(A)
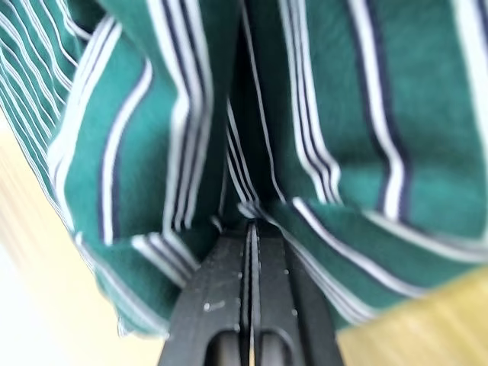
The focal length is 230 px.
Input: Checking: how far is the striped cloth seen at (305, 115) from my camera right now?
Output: The depth is 7.4 cm.
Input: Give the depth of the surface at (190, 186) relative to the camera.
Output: 7.2 cm or so.
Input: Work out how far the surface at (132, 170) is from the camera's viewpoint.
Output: Around 6.5 cm.
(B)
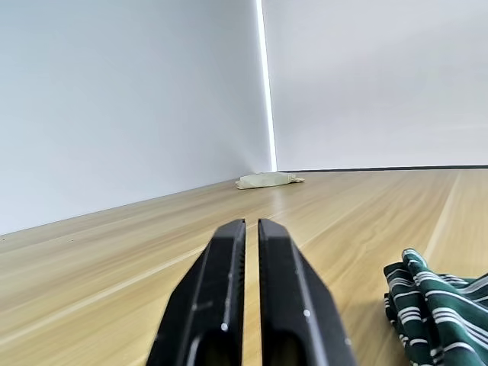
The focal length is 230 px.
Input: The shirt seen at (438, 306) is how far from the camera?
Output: Approximately 12.7 cm.
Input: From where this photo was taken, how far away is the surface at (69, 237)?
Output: The camera is 45.3 cm from the surface at (69, 237).
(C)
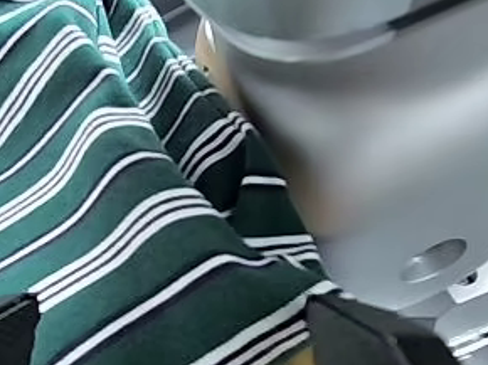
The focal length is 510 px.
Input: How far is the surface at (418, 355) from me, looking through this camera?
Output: Its depth is about 6.8 cm.
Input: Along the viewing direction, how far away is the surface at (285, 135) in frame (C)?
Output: Maybe 14.6 cm.
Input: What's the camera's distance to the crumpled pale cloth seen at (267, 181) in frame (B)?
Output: 75.5 cm, roughly.
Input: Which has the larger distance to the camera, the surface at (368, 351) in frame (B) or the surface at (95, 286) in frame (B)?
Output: Looks like the surface at (95, 286) in frame (B).
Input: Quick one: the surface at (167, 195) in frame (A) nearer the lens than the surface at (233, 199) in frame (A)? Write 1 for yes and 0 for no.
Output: 1
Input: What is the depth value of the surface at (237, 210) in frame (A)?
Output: It's 9.7 cm away.
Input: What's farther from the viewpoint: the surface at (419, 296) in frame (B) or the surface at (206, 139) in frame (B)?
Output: It would be the surface at (206, 139) in frame (B).
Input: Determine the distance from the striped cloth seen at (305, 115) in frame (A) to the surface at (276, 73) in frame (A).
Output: Estimated: 1.6 cm.
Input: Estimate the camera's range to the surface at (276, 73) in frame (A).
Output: About 7.5 cm from the camera.
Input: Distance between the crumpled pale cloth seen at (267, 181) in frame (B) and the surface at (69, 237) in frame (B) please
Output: It's about 53.0 cm.
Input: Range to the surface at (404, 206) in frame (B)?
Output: Depth: 41.4 cm.
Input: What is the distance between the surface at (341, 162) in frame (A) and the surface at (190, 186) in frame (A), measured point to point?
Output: About 4.9 cm apart.
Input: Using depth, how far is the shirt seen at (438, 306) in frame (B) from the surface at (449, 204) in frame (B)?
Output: 36.6 cm
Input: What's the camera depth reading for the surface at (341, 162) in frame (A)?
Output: It's roughly 7.4 cm from the lens.
